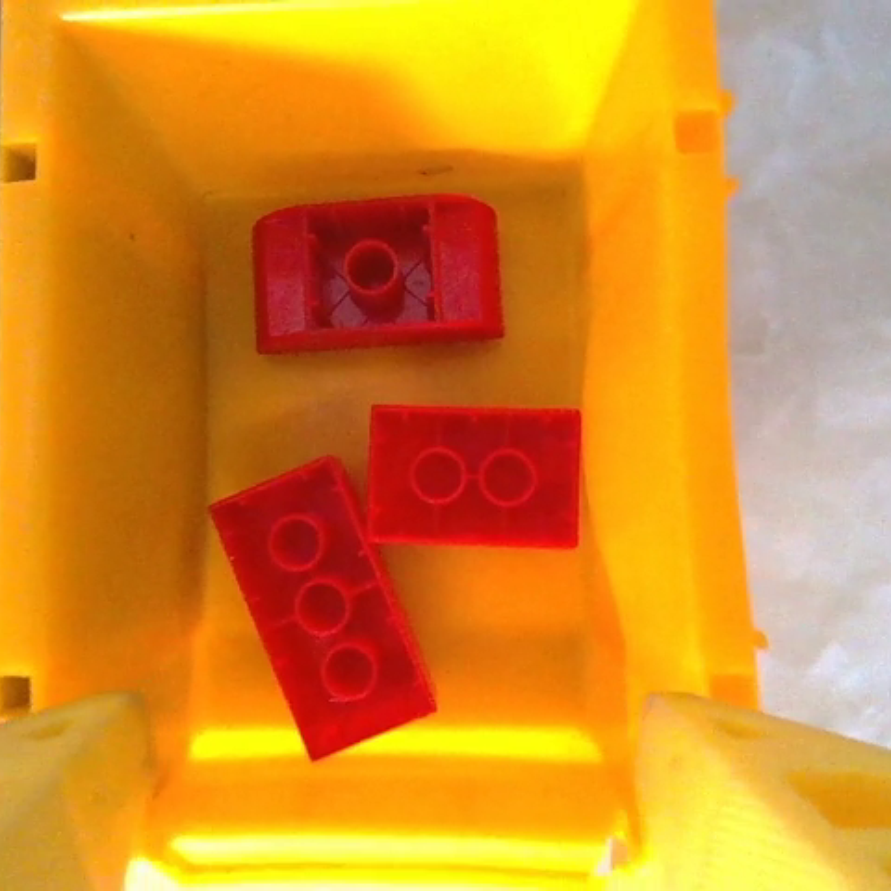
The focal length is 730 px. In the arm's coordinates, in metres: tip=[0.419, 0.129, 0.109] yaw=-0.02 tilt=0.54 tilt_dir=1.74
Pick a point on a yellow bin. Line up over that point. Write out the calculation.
Yellow bin: pixel (103, 372)
Spot straight below the gripper: (433, 618)
Gap right in the picture ≈ -0.058 m
Gap up in the picture ≈ 0.054 m
Picture right, in the arm's axes = (cos(yaw), sin(yaw)) = (cos(-0.02), sin(-0.02)) = (1.000, -0.020)
Picture up, in the arm's axes = (-sin(yaw), cos(yaw)) = (0.020, 1.000)
Move = gap right × picture right + gap up × picture up = -0.058 × (1.000, -0.020) + 0.054 × (0.020, 1.000) = (-0.057, 0.055) m
Target = tip + move = (0.419, 0.129) + (-0.057, 0.055) = (0.362, 0.184) m
Distance to move = √((-0.057)² + 0.055²) = 0.079 m
Lined up already (within 0.02 m)? 0.079 ≥ 0.02, so no
